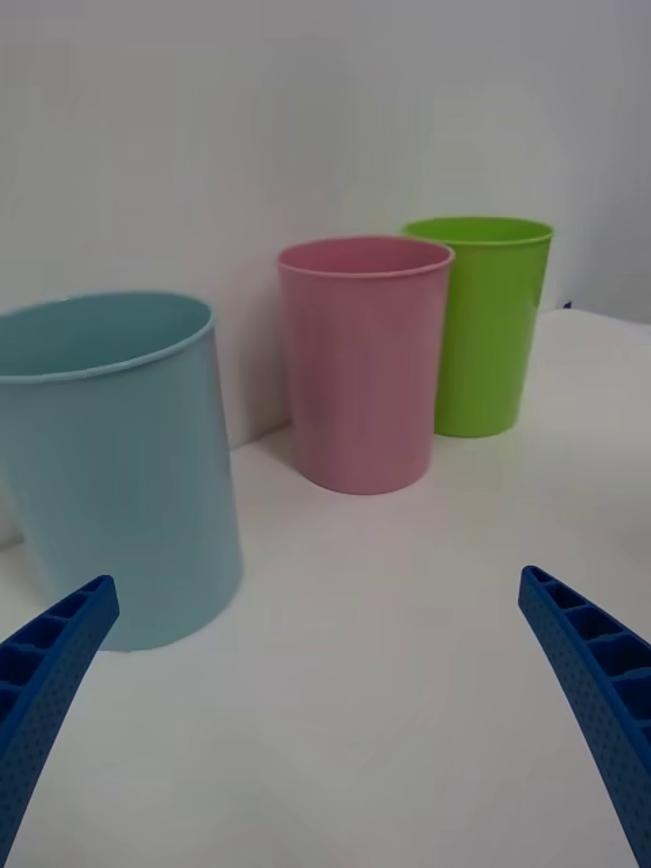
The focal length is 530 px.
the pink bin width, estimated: 14 cm
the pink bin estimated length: 26 cm
